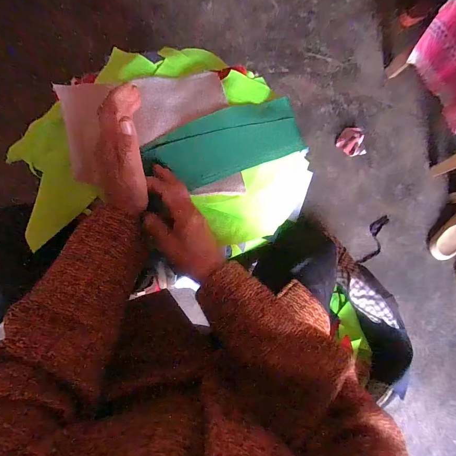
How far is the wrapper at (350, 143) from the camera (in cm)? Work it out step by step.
Endpoints: (335, 141), (363, 141)
Actual size: about 8.7 cm
Size in the image = 363 - 335 = 28 px
Focal length: about 300 px
Depth = focal length * actual size / size in the image = 300 * 8.7 / 28 = 93.2 cm
